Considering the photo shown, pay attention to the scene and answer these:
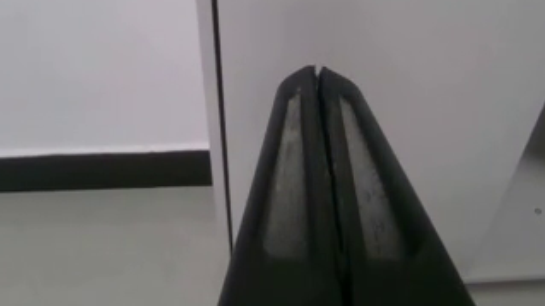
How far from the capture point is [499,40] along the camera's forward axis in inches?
15.46

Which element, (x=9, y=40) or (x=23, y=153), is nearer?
(x=9, y=40)

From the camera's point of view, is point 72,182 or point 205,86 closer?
point 205,86

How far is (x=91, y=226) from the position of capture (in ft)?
2.76

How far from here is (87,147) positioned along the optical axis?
0.83 metres

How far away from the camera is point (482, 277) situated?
2.098 ft

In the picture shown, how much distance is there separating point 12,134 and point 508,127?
67.0 centimetres

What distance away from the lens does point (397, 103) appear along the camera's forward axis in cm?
42.9

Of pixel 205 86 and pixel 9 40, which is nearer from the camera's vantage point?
pixel 205 86

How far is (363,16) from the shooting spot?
369mm

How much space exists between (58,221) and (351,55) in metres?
0.61

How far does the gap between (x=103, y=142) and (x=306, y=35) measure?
0.53 meters

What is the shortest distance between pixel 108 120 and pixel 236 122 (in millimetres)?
428

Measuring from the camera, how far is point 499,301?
0.77 m

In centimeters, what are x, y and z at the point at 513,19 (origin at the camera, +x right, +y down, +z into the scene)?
(16.8, -9.3, 38.2)

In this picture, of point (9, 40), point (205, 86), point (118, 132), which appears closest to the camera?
point (205, 86)

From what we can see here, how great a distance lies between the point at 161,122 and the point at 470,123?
0.48m

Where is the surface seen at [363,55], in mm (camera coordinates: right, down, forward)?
(64, -70, 392)

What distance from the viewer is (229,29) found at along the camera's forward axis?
36.7cm

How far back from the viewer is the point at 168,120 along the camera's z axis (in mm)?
803

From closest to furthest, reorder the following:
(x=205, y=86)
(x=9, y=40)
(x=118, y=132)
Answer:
(x=205, y=86) → (x=9, y=40) → (x=118, y=132)

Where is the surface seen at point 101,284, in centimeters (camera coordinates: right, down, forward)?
(-24.0, 18.3, 78.8)

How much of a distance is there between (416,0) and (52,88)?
558mm
